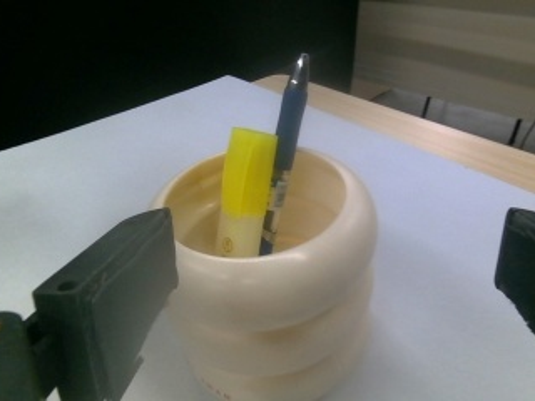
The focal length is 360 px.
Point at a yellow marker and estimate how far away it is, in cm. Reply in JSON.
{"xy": [251, 144], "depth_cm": 16.2}
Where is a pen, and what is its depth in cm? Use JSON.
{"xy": [293, 102], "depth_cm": 17.2}
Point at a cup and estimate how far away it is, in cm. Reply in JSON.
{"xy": [270, 311], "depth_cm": 12.8}
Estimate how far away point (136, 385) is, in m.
0.190
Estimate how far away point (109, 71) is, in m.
0.775
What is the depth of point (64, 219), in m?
0.307
